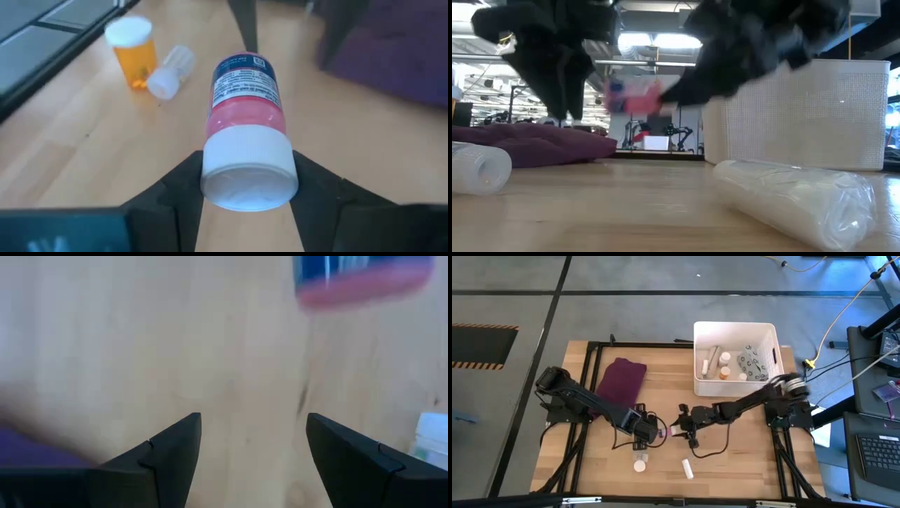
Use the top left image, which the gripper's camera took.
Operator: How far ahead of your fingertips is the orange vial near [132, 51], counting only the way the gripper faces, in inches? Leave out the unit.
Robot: 5.2
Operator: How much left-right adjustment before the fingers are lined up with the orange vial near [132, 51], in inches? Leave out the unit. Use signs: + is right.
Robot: -3.9
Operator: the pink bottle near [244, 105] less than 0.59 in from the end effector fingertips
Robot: nope
